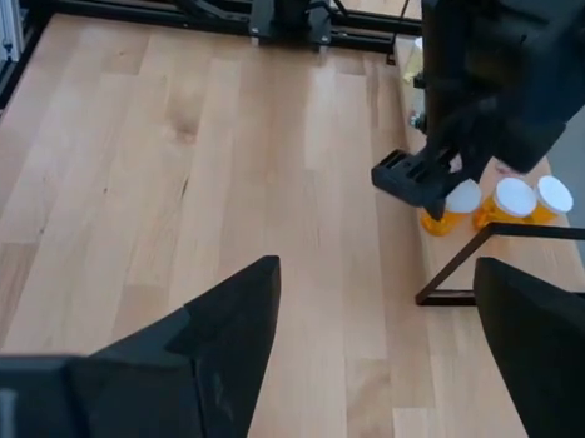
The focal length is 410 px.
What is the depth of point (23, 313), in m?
0.40
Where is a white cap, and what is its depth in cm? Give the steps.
Position in the image: (516, 198)
Edges: (496, 185), (533, 209)
Apparent span = √((533 − 496)² + (209 − 185)²) = 44 px
Actual span ≈ 4.5 cm
Depth = focal length × actual span ÷ apparent span = 410 × 4.5 ÷ 44 = 41.9 cm
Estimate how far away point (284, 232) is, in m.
0.49
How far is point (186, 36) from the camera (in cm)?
62.1
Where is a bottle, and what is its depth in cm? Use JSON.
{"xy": [462, 200], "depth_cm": 41.0}
